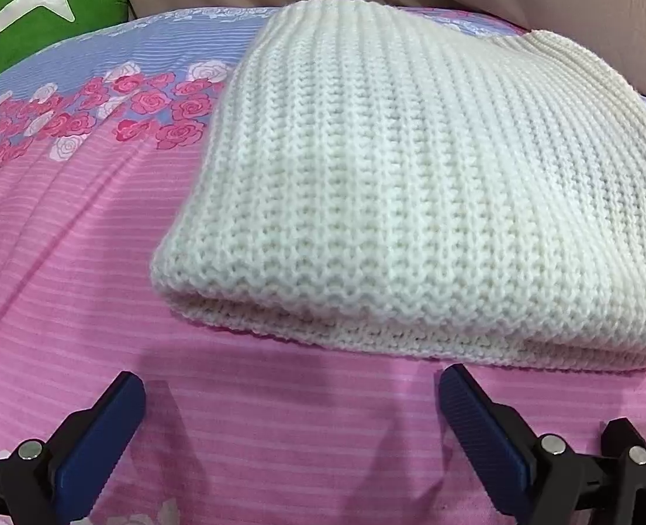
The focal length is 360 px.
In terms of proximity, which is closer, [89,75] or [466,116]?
[466,116]

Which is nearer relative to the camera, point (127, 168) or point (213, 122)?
point (213, 122)

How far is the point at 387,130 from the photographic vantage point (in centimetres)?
9.7

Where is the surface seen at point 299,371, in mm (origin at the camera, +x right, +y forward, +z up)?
(-8, 116, -36)

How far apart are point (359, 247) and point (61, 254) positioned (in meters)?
0.138

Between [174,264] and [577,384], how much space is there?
0.154m

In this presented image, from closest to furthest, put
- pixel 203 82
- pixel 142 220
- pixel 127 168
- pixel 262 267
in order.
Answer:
pixel 262 267 → pixel 142 220 → pixel 127 168 → pixel 203 82

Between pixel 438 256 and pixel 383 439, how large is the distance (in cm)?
6.1

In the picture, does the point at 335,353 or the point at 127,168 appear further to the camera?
the point at 127,168

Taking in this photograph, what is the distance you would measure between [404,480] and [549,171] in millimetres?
111

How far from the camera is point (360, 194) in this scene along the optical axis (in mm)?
89

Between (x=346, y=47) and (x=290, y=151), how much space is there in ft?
0.168

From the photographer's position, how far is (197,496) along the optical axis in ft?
0.285

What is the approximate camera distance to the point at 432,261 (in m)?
0.085

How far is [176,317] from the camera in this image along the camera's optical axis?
124 mm

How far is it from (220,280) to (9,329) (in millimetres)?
113

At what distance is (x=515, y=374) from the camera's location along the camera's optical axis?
0.387 ft

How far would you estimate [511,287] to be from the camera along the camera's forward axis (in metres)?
0.084

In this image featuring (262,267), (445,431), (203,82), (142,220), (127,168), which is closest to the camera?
(262,267)

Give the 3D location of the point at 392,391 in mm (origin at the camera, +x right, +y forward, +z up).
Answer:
(24, 114, -43)

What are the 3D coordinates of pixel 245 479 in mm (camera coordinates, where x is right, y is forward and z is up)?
(-22, 92, -65)

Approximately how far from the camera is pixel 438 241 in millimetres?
85

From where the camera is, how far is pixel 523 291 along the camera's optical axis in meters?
0.083
